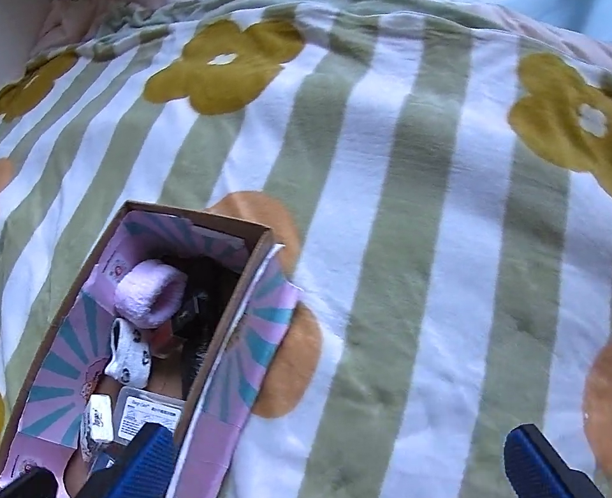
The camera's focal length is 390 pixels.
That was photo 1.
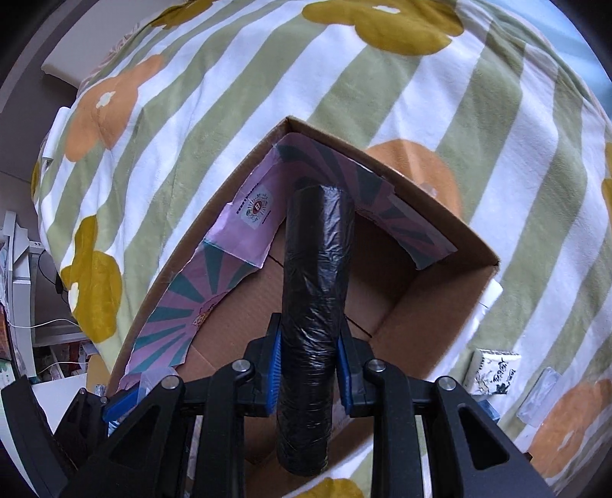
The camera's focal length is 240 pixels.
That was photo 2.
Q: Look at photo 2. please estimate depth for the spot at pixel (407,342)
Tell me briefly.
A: Roughly 14.0 cm.
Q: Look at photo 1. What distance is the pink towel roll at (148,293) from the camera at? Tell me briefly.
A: 34.7 cm.
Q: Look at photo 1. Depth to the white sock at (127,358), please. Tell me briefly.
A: Somewhere near 33.9 cm.
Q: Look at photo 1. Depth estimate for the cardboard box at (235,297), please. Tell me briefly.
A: 28.7 cm or so.
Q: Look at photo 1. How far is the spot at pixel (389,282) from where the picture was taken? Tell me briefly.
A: Roughly 38.2 cm from the viewpoint.
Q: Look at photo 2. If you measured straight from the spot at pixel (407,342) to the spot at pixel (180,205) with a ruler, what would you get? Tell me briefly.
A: About 27.0 cm, straight-line.
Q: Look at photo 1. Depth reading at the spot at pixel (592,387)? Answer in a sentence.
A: It's roughly 29.1 cm from the lens.
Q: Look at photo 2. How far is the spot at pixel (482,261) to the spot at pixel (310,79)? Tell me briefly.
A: Somewhere around 25.8 cm.
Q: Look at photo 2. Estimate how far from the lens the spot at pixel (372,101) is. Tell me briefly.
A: Close to 20.5 cm.
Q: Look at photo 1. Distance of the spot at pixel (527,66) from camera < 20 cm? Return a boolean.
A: false
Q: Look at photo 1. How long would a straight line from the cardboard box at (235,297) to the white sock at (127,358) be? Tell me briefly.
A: About 14.6 cm, straight-line.
